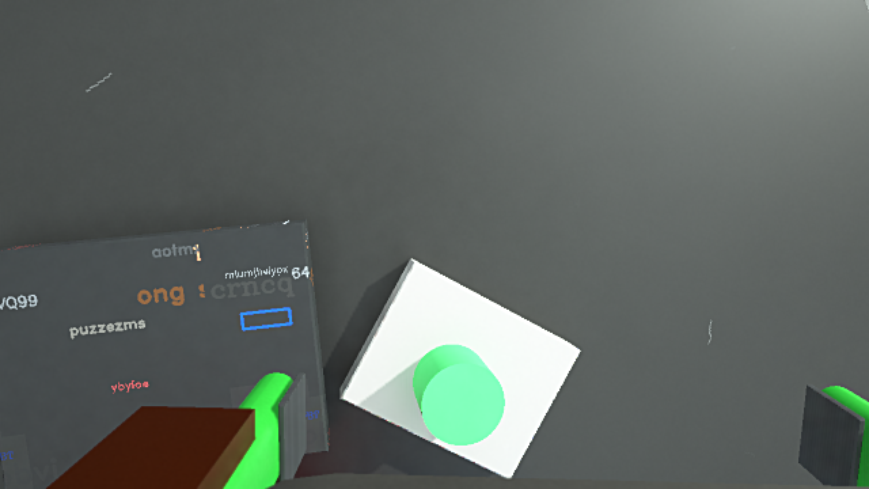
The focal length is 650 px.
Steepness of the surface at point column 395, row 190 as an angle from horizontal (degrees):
0
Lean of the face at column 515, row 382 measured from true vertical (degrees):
90
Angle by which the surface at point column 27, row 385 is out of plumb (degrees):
90
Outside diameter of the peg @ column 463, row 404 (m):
0.025
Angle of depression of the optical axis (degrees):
80
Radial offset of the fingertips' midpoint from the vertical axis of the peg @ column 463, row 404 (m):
0.017
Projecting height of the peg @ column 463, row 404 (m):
0.023
